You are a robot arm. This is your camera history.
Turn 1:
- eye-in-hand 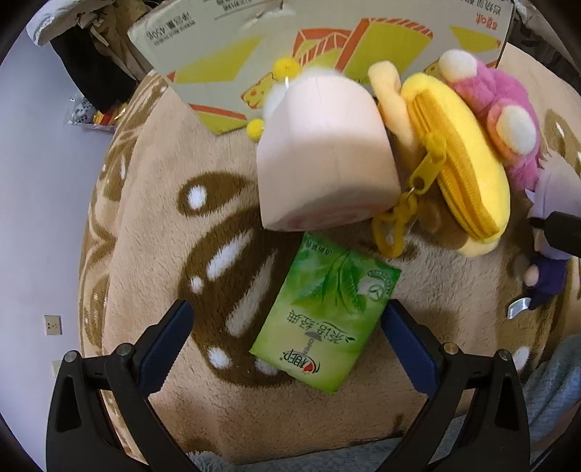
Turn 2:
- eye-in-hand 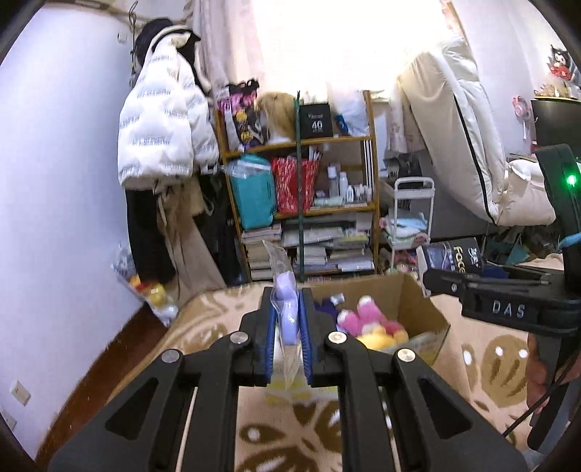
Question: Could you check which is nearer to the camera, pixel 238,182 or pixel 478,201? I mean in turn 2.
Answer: pixel 478,201

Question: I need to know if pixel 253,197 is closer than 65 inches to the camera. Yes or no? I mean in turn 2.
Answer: yes

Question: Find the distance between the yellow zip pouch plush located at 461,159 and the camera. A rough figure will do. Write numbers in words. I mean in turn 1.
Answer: two inches

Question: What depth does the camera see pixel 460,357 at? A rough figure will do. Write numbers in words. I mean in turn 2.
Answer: ten inches

